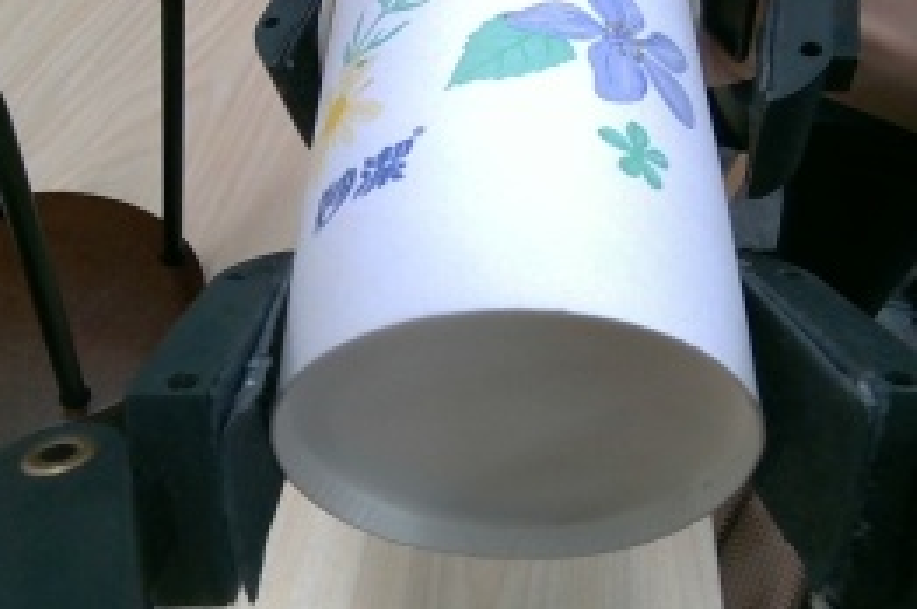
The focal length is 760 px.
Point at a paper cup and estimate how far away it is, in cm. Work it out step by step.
Position in the image: (519, 407)
Endpoints: (306, 199), (722, 199)
Size in the image = 722 - 306 = 416 px
True size ≈ 4.2 cm
Distance = focal length · true size / size in the image = 760 · 4.2 / 416 = 7.7 cm
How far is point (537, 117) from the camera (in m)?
0.069
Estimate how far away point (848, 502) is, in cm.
6.5
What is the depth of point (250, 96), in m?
0.375
